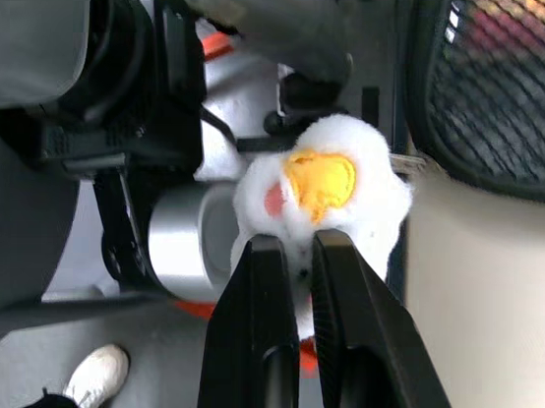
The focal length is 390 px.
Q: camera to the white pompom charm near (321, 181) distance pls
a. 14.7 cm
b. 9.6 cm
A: b
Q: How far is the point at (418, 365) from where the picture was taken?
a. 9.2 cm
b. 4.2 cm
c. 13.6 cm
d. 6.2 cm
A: d
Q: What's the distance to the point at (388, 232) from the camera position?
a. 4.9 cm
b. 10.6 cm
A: b
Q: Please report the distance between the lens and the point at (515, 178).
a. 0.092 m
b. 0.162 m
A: b
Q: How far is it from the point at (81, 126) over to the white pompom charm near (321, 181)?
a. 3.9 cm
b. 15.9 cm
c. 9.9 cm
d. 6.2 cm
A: b
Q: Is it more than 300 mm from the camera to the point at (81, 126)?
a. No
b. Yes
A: a
